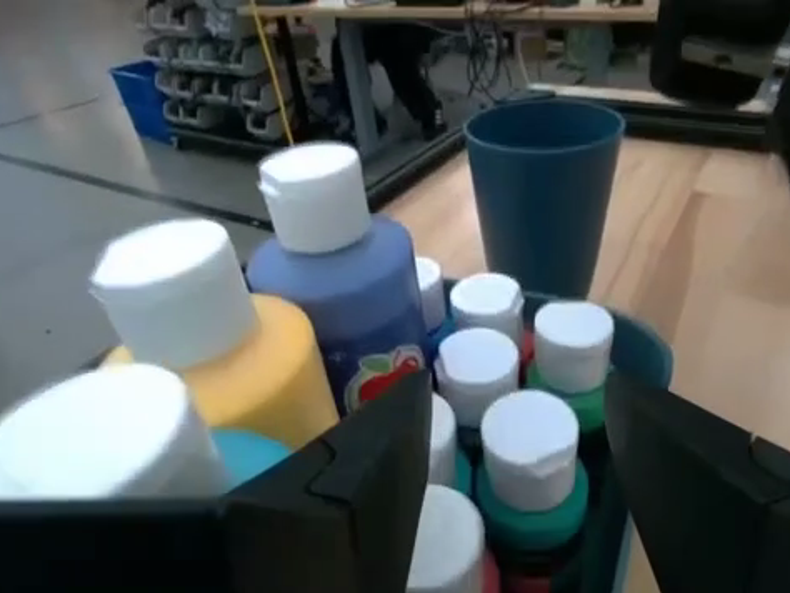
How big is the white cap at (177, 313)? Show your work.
True span: about 3.1 cm
Opposite edges: (149, 228), (194, 365)
Apparent span = sqrt((194 - 149)^2 + (365 - 228)^2) = 144 px
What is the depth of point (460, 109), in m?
3.273
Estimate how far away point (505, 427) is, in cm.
14.7
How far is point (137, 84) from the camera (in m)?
3.108
